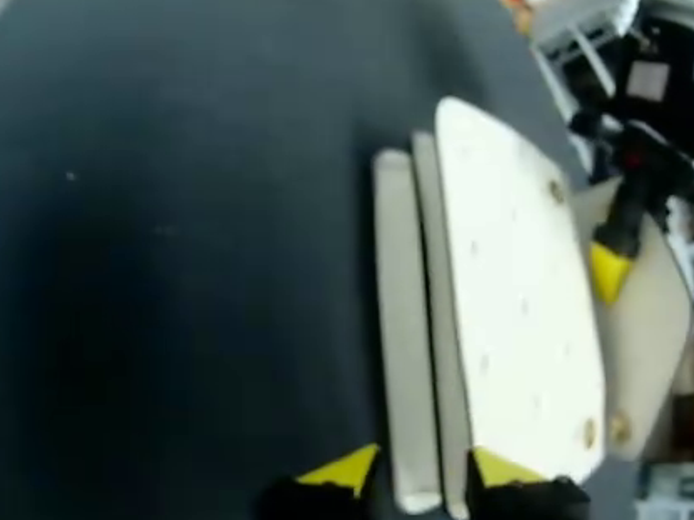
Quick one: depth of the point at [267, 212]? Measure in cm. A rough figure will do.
Its depth is about 16 centimeters.
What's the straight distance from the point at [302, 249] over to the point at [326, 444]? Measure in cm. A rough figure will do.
approx 9 centimeters
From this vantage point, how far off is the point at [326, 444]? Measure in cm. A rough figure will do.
About 14 centimeters from the camera.
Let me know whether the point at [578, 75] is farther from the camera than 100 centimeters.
yes
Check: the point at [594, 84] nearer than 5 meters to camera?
yes
